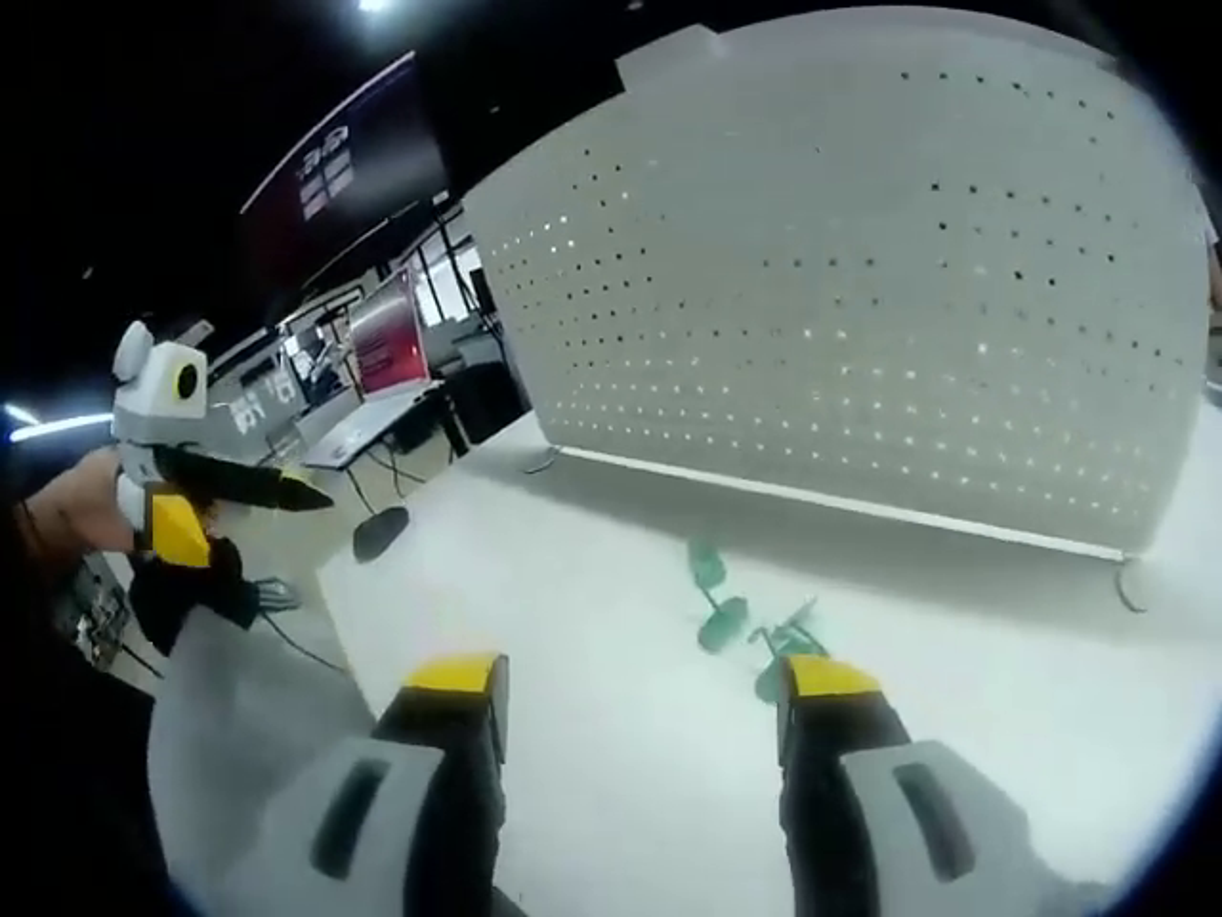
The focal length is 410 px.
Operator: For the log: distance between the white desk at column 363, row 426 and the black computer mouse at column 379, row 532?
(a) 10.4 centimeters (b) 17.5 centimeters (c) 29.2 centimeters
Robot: (c)
